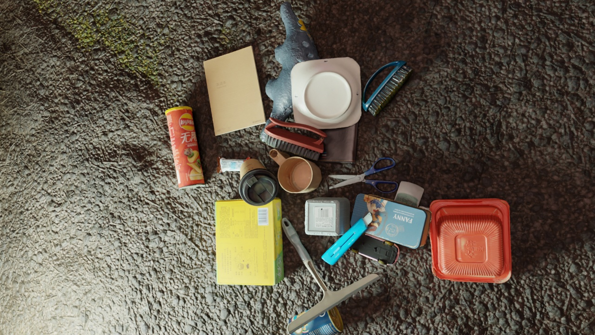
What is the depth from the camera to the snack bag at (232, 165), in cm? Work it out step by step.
Opposite edges: (217, 158), (244, 161)
Physical size across the line of sight ≈ 7.0 cm
Size in the image = √((244 - 217)² + (161 - 158)²) = 27 px
Focal length ≈ 430 px
Distance = focal length × physical size / size in the image = 430 × 7.0 / 27 = 111.5 cm
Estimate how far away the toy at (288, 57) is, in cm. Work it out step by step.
Opposite edges: (291, 7), (271, 117)
Physical size across the line of sight ≈ 27.6 cm
Size in the image = √((291 - 271)² + (117 - 7)²) = 112 px
Distance = focal length × physical size / size in the image = 430 × 27.6 / 112 = 106.0 cm
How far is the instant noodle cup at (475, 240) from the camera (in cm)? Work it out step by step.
Opposite edges: (471, 199), (471, 282)
Physical size across the line of sight ≈ 17.6 cm
Size in the image = 282 - 199 = 83 px
Distance = focal length × physical size / size in the image = 430 × 17.6 / 83 = 91.2 cm
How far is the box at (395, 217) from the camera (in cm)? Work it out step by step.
Opposite edges: (353, 210), (428, 231)
Physical size across the line of sight ≈ 17.5 cm
Size in the image = √((428 - 353)² + (231 - 210)²) = 78 px
Distance = focal length × physical size / size in the image = 430 × 17.5 / 78 = 96.5 cm
